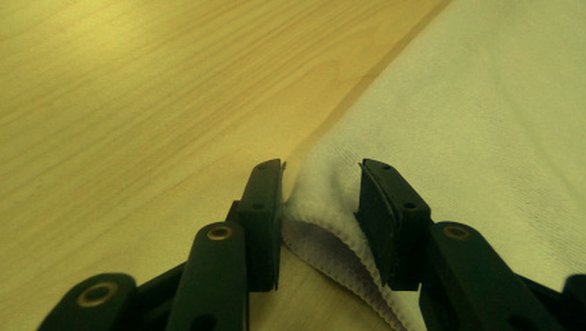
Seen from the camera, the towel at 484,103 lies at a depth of 16.4 cm.
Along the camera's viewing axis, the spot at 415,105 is 15.0 cm out.
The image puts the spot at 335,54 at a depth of 16.2 cm.
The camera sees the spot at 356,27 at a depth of 17.5 cm.
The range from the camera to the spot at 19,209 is 10.2 cm.
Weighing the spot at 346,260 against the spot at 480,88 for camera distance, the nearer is the spot at 346,260.
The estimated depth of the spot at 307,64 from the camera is 15.6 cm.
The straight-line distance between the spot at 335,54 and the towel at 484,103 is 8.6 cm.
